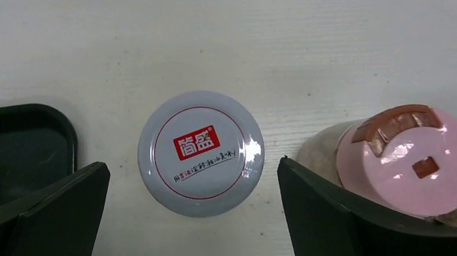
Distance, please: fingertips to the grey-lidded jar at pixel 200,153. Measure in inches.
approximately 0.3 in
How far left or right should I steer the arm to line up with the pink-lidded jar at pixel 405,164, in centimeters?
right: 8.8 cm
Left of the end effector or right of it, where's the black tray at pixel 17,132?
left
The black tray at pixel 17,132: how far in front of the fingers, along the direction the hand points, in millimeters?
approximately 85 mm
